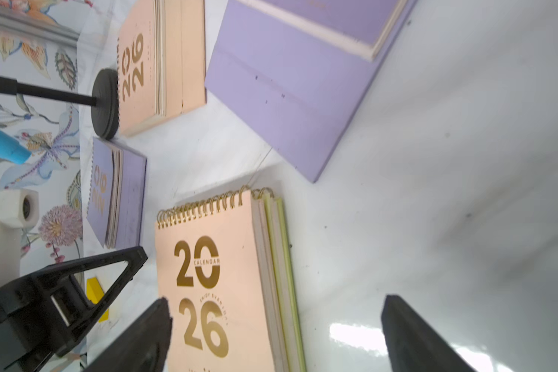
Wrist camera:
What's the remaining forward stroke to the yellow-green calendar at (289, 269) (centimeters)?
Answer: It's 6.3 cm.
Relative to the gripper, how far over to the left or right is the yellow-green calendar at (289, 269) (centimeters)?
Answer: That's 0.9 cm right.
